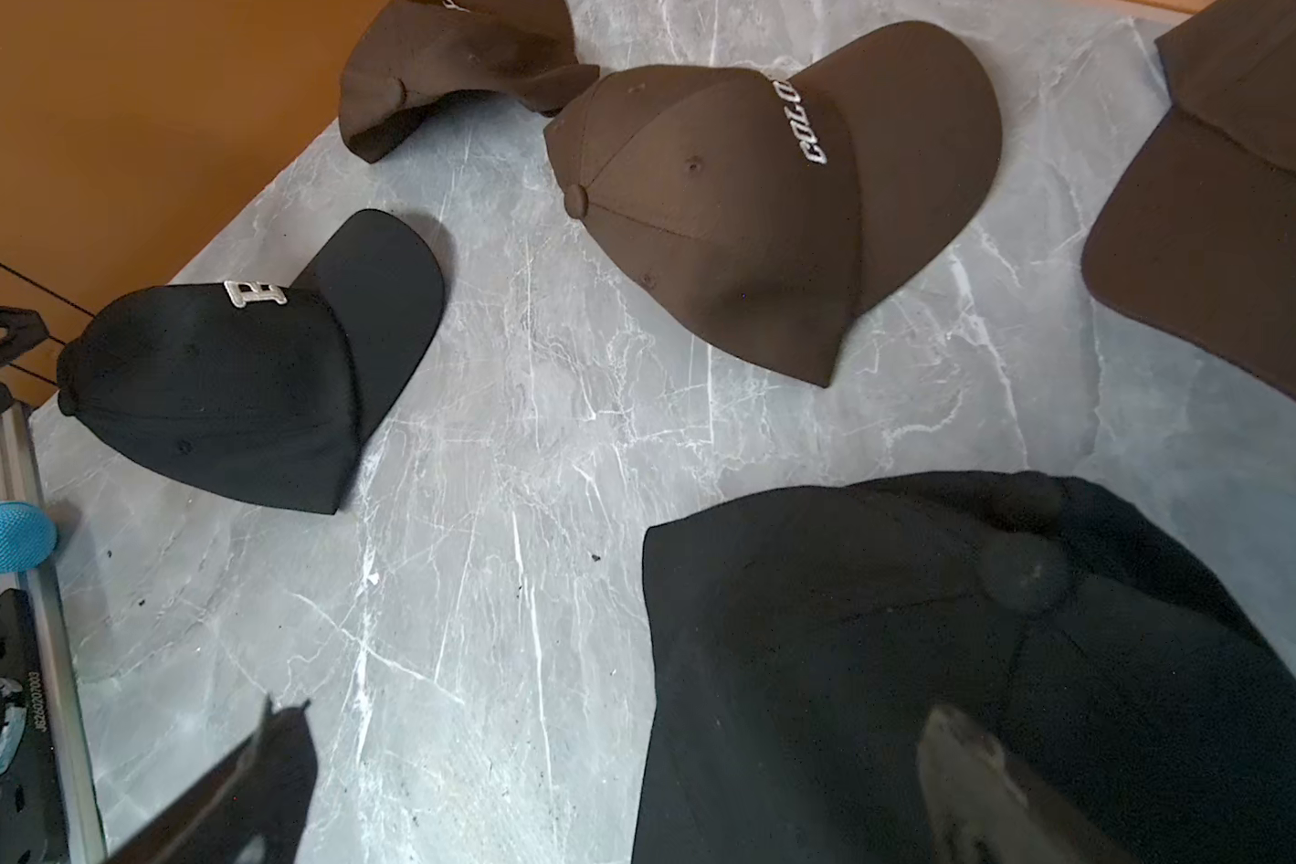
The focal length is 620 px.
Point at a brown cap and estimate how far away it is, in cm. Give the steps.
Position in the image: (771, 200)
Edge pixels: (687, 66), (920, 269)
Span in pixels = sqrt((920 - 687)^2 + (269 - 66)^2) = 309 px
Physical span: about 15.1 cm
Distance from the camera = focal length * physical span / span in pixels = 620 * 15.1 / 309 = 30.3 cm
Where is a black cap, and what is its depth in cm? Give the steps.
Position in the image: (235, 383)
Edge pixels: (168, 286), (389, 409)
Span in pixels = sqrt((389 - 168)^2 + (409 - 286)^2) = 253 px
Physical span: about 15.8 cm
Distance from the camera = focal length * physical span / span in pixels = 620 * 15.8 / 253 = 38.7 cm
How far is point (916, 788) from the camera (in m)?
0.12
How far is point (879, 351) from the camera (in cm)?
30.7
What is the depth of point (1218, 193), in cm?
25.8
